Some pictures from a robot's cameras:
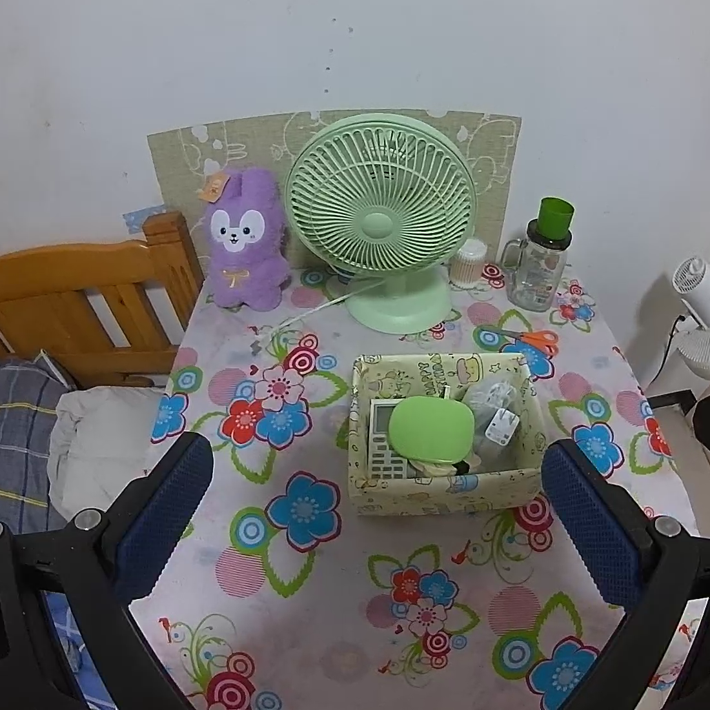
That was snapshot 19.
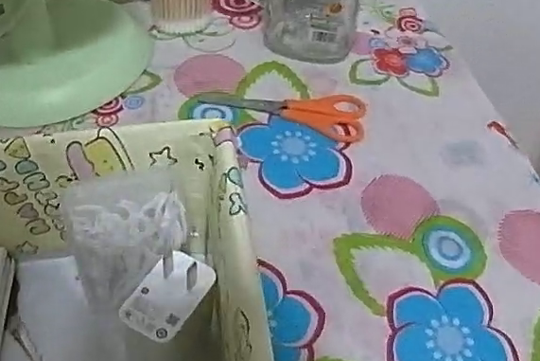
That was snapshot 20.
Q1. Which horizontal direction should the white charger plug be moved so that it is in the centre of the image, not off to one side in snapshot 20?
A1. right

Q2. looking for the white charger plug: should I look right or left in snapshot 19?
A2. right

